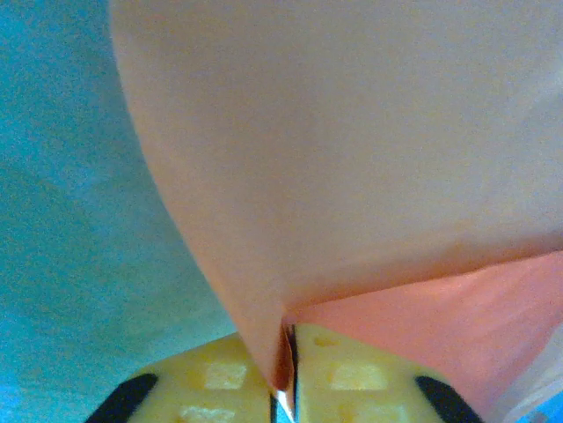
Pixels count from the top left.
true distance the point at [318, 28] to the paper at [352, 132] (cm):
2.7
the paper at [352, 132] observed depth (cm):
8.9
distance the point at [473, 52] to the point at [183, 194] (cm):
8.8
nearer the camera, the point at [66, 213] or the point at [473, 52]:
point at [66, 213]
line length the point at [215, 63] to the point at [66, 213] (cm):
4.0
